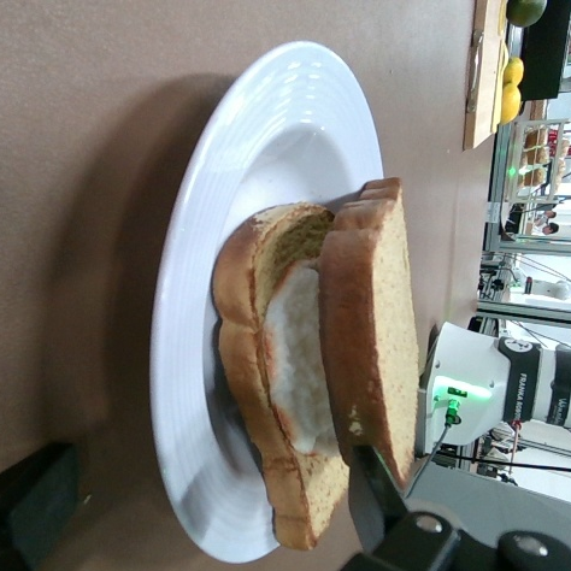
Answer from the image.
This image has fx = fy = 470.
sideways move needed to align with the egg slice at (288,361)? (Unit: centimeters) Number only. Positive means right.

2.9

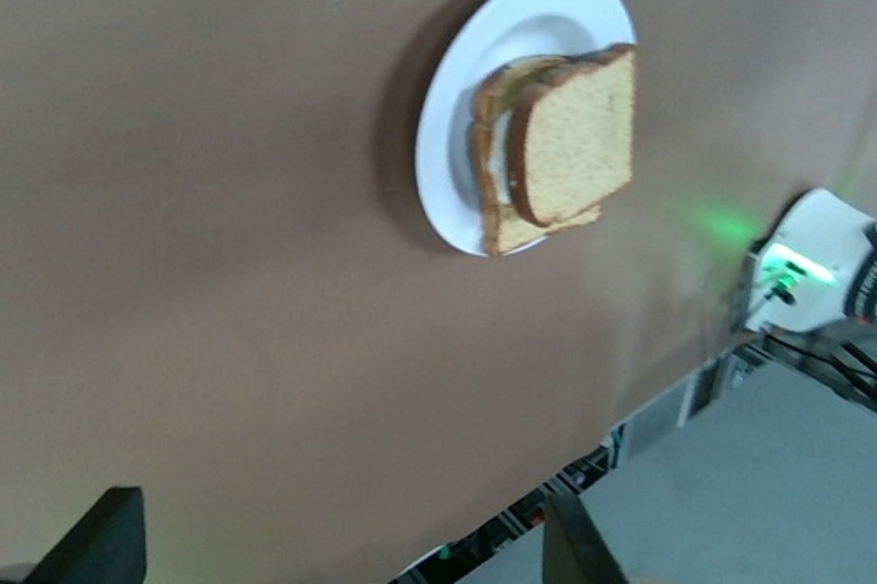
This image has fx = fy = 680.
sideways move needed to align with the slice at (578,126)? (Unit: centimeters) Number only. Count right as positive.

14.6

